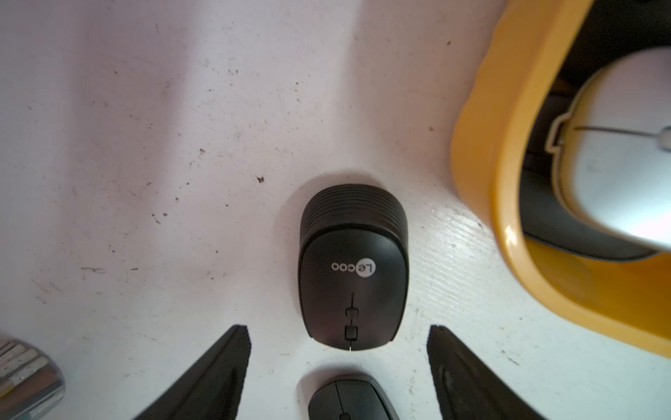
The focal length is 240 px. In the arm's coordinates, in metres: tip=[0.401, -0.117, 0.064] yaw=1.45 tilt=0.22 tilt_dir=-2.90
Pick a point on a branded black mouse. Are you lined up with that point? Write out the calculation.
Branded black mouse: at (354, 269)
Going straight down, the gripper lands at: (340, 299)
Error right in the picture ≈ 0.007 m
Error up in the picture ≈ 0.018 m
Picture right, in the arm's axes = (cos(yaw), sin(yaw)) = (cos(1.45), sin(1.45)) = (0.121, 0.993)
Picture up, in the arm's axes = (-sin(yaw), cos(yaw)) = (-0.993, 0.121)
Move = error right × picture right + error up × picture up = 0.007 × (0.121, 0.993) + 0.018 × (-0.993, 0.121) = (-0.017, 0.009) m
New position = tip + move = (0.401, -0.117) + (-0.017, 0.009) = (0.384, -0.108) m
Distance to move = √((-0.017)² + 0.009²) = 0.019 m
Lined up (within 0.02 m)? 0.019 < 0.02, so yes
